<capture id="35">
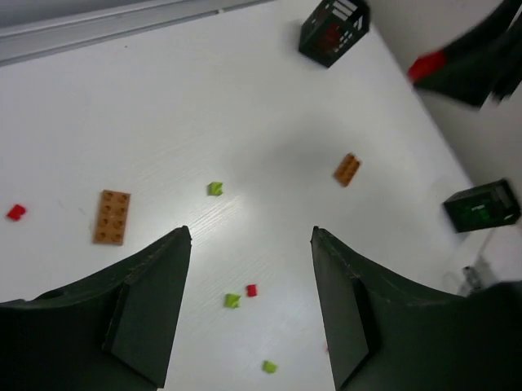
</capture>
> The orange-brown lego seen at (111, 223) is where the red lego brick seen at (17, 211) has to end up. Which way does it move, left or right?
Right.
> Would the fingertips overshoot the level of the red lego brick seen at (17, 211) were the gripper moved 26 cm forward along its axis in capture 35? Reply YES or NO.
YES.
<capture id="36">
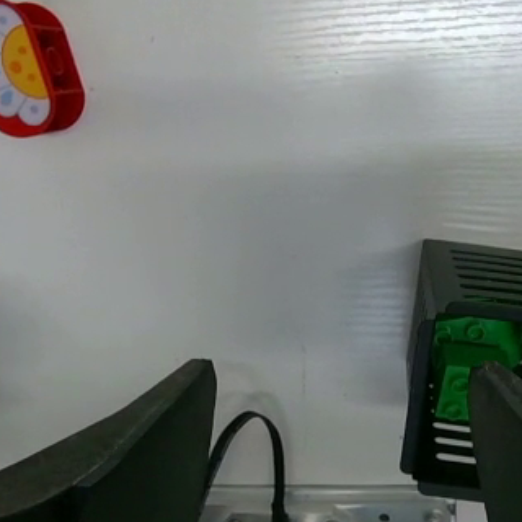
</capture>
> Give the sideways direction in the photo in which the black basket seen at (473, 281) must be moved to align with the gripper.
Left.
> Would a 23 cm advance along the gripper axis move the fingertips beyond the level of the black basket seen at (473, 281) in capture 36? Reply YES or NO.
YES.
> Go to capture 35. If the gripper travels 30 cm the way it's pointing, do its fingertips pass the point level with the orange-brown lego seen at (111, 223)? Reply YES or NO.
YES.
